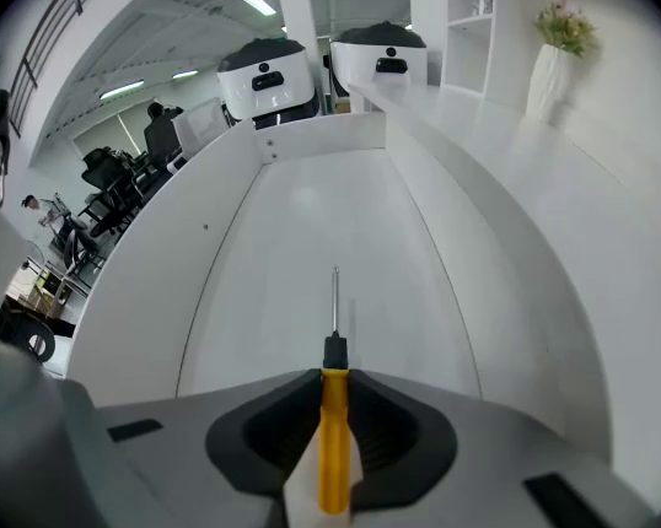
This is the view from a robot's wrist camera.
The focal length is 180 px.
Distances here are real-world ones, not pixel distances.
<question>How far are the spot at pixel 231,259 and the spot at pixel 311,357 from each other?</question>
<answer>Close to 0.167 m.</answer>
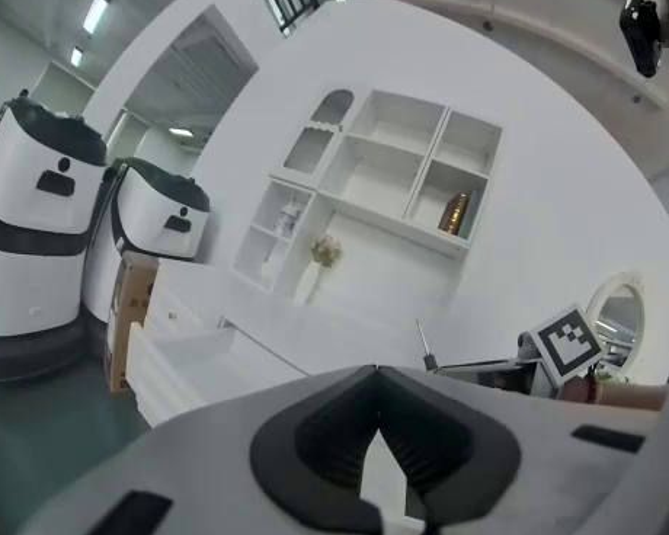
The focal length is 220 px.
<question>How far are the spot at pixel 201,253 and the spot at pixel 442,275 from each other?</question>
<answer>Close to 1.559 m.</answer>
